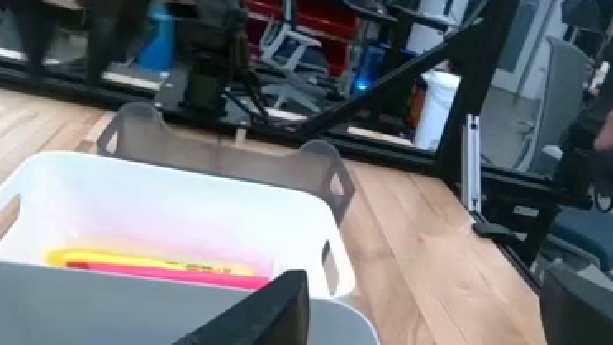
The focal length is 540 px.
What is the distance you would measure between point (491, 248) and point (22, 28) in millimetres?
496

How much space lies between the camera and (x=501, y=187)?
2.671ft

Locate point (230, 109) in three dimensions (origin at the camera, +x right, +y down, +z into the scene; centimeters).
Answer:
(-10.2, -8.6, 77.0)

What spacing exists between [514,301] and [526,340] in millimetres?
65

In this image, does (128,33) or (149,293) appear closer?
(149,293)

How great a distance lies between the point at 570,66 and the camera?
1.931 m

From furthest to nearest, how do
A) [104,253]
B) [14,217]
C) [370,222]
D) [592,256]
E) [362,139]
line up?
[592,256], [362,139], [370,222], [104,253], [14,217]

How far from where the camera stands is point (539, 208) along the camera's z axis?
2.734 ft

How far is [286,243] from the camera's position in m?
0.412

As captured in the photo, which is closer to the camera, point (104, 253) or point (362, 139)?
point (104, 253)

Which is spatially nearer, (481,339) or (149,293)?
(149,293)

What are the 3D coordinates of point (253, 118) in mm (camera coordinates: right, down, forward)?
(-70, -75, 769)

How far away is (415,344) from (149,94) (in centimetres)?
53.2

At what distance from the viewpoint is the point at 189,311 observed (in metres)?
0.274

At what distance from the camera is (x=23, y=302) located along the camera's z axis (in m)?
0.263

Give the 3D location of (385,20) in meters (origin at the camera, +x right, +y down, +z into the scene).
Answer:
(0.545, -1.022, 3.634)

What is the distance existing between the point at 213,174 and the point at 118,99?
0.863 ft

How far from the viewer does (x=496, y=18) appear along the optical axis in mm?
715

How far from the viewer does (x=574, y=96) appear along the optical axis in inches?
75.15

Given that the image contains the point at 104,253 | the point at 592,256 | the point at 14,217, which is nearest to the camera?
the point at 14,217

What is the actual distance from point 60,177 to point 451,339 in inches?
12.12

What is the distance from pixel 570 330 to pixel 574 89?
2.097 metres

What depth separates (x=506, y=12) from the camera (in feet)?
2.335
